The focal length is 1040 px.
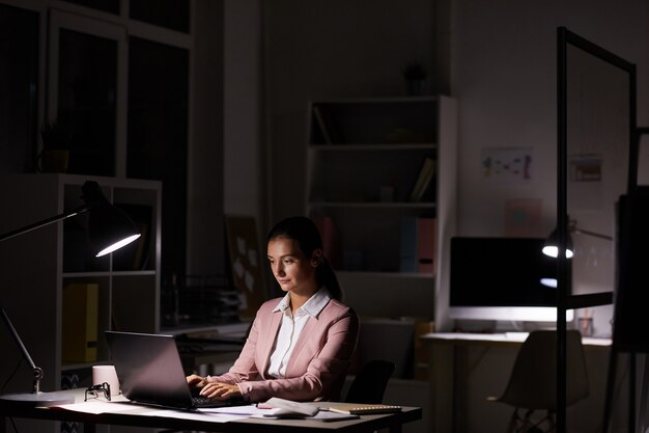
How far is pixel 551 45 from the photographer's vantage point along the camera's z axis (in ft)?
21.0

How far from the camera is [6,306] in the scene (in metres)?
4.77

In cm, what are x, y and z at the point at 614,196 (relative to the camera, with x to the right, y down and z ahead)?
(128, -9, 461)

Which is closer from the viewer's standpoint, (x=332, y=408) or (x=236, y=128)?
(x=332, y=408)

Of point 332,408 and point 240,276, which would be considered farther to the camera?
point 240,276

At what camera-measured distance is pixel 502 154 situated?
6.48 meters

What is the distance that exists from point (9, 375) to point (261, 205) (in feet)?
8.87

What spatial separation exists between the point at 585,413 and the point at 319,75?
2794 mm

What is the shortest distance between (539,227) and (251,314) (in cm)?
188

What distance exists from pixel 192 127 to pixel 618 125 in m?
3.21

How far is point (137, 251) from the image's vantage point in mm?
5293

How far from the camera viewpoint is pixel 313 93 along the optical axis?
708 centimetres

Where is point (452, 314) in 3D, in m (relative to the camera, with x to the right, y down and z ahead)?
(0.76, 0.58, 6.18)

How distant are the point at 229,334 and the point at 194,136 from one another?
4.62 feet

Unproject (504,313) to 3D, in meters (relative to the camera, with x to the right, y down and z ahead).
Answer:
(1.06, 0.57, 6.14)

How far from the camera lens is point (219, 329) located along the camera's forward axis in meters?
6.14

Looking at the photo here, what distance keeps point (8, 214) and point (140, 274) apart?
775mm

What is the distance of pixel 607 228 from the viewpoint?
4559mm

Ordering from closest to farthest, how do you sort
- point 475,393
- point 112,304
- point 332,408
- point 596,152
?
1. point 332,408
2. point 596,152
3. point 112,304
4. point 475,393

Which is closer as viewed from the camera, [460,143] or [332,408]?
[332,408]

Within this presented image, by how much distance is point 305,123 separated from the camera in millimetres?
7051

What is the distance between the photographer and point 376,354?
636 cm

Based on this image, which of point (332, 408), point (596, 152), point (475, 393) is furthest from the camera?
point (475, 393)
